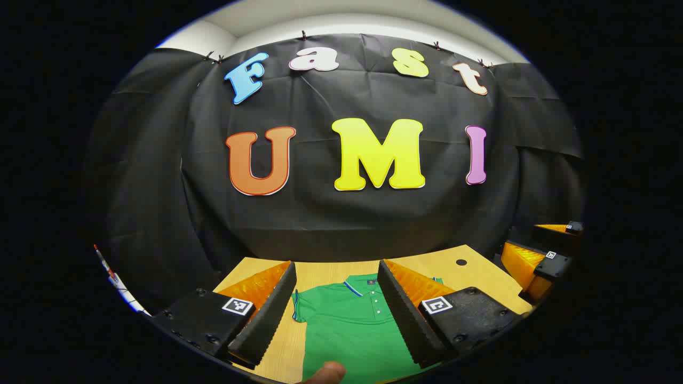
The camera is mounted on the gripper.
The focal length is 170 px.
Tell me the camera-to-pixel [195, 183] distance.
Around 53.5 centimeters.
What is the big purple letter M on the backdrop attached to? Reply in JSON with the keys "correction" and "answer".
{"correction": "The letter M is yellow, not purple.", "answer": "a black curtain"}
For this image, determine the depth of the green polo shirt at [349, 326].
Maybe 31.9 centimeters.
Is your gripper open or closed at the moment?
It's open.
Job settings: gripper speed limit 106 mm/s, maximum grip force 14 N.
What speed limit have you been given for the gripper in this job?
106 mm/s
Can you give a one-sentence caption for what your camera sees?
A gripper reaches over a green polo shirt on a wooden table, in front of a black curtain with colourful letters on it.
